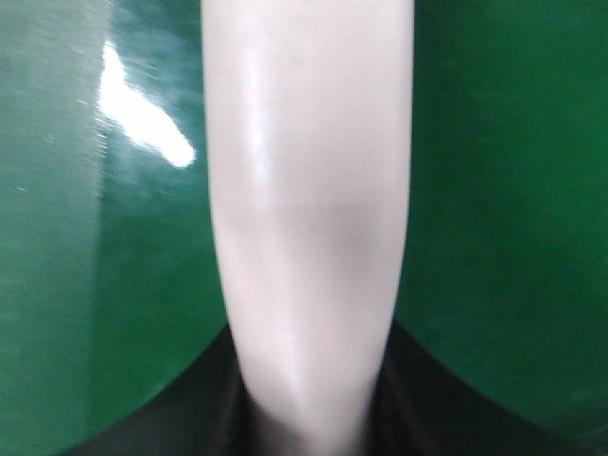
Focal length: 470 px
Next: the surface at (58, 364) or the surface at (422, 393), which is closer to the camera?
Should be the surface at (422, 393).
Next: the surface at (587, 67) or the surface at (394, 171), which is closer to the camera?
Should be the surface at (394, 171).
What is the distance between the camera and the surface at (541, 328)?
The camera is 26.9 centimeters from the surface at (541, 328).
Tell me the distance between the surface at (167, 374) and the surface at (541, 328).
They're about 21.4 centimeters apart.
